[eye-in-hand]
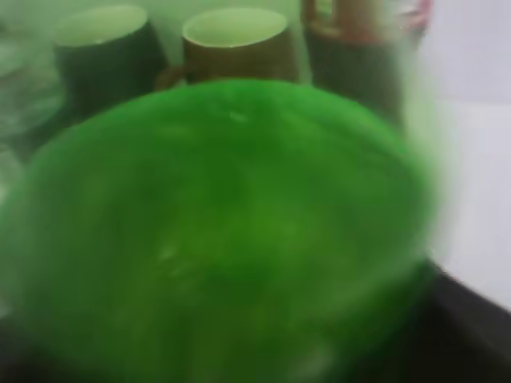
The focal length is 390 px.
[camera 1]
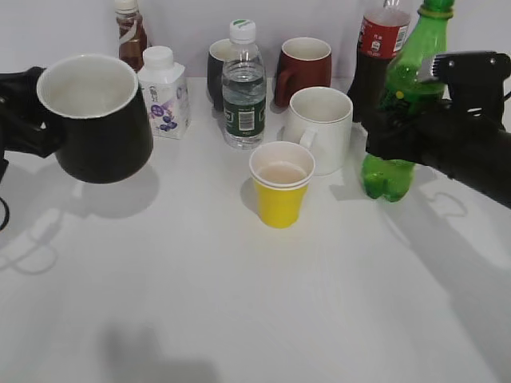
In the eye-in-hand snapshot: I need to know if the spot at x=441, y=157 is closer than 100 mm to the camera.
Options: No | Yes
No
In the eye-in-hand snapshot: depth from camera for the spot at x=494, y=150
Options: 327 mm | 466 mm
327 mm
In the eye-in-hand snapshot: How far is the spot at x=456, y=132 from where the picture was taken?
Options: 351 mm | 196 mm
351 mm
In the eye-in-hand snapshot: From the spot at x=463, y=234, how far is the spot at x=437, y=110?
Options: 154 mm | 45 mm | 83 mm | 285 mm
154 mm
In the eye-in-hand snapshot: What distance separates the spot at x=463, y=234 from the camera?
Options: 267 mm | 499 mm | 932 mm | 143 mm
267 mm
